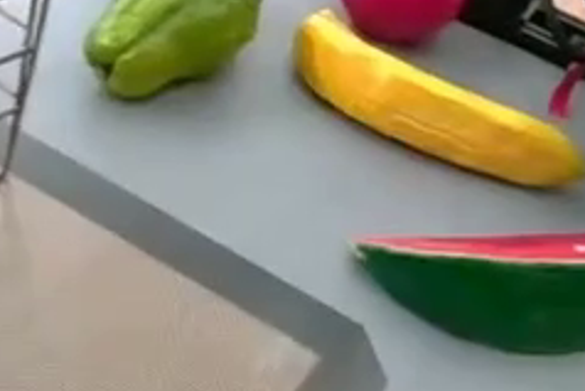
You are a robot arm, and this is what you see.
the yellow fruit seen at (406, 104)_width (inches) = 1.4
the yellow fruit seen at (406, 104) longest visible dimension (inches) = 6.4
